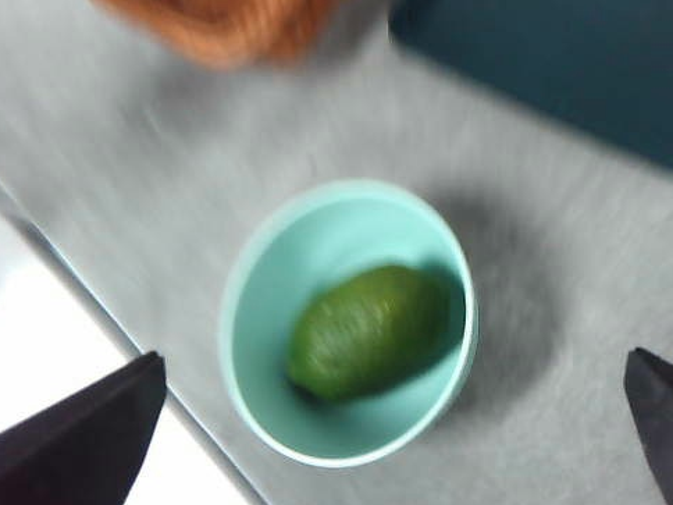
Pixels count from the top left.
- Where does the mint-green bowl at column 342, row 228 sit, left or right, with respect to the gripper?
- left
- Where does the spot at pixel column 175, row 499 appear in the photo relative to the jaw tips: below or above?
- below
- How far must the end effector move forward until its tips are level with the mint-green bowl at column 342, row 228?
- approximately 18.2 centimeters
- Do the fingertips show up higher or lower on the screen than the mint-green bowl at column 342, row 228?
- lower
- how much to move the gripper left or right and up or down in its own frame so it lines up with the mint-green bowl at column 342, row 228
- left by 2.6 centimeters, then down by 4.4 centimeters
